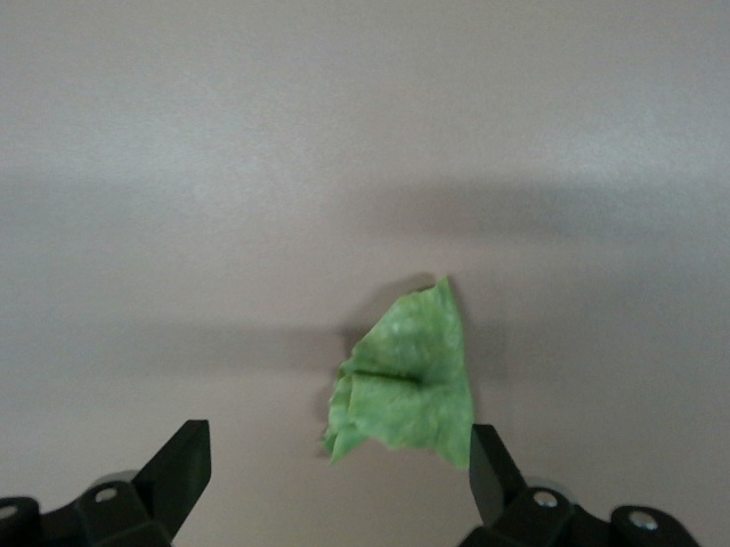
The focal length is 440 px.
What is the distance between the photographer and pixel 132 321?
26.8 cm

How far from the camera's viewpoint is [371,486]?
0.29m

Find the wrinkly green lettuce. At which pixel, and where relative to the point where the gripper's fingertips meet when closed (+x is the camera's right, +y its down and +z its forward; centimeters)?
[406,382], offset (3.3, -0.1, 9.6)

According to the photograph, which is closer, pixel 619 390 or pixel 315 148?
pixel 315 148

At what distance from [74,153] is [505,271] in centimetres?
25.6

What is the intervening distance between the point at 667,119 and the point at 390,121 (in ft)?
0.50

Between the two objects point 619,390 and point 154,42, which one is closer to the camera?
point 154,42

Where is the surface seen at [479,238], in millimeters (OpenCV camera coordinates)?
(64, -23, 255)

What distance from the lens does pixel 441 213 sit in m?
0.25

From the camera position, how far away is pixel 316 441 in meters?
0.28

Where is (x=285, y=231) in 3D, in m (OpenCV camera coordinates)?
(-0.048, -0.027, 0.256)

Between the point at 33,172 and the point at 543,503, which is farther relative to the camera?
the point at 33,172

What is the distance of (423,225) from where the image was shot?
0.834 feet

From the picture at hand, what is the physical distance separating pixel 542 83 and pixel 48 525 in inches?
10.63

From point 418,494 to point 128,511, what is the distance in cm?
22.9

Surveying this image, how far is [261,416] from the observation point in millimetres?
280

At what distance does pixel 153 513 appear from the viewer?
4.44 inches

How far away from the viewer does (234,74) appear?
0.24 m
